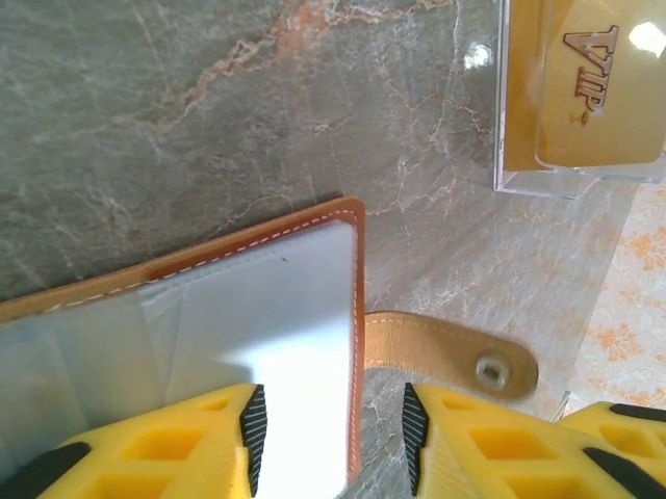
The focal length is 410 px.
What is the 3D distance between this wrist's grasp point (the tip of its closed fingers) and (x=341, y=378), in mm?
28

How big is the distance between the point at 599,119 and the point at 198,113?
14.6 cm

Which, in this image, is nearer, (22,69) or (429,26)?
(22,69)

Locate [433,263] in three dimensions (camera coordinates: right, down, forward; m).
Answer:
(0.040, 0.005, 0.157)

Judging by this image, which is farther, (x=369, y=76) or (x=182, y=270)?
(x=369, y=76)

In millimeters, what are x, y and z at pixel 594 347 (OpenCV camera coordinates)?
(378, 138, 575)

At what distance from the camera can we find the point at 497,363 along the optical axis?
4.60 inches

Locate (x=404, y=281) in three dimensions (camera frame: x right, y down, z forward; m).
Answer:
(0.027, 0.011, 0.145)

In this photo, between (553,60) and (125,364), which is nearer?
(125,364)

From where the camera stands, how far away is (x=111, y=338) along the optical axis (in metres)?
0.07

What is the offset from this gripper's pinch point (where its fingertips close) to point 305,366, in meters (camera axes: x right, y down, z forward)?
(-0.007, -0.004, 0.014)

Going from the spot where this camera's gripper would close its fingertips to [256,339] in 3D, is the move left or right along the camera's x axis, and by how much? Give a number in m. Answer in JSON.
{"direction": "left", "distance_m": 0.017}

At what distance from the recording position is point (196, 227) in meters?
0.08

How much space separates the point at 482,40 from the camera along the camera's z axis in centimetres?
13.3

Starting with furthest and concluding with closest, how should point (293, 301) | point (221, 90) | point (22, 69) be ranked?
1. point (293, 301)
2. point (221, 90)
3. point (22, 69)

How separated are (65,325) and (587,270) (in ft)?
1.50

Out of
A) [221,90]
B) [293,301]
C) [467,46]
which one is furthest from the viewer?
[467,46]

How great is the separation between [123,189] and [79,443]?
4.1cm

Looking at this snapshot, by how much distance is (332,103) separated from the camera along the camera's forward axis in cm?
9.5

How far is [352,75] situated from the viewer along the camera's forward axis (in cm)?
9.7

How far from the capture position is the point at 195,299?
0.08 meters

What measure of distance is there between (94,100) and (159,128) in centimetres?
1.1

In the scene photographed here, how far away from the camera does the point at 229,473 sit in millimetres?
66

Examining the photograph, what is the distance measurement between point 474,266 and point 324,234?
0.11 m

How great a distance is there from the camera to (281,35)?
0.08 meters

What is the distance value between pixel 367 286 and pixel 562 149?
0.325 ft

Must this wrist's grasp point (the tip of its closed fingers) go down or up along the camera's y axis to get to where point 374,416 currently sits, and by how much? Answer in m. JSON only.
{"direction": "down", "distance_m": 0.030}
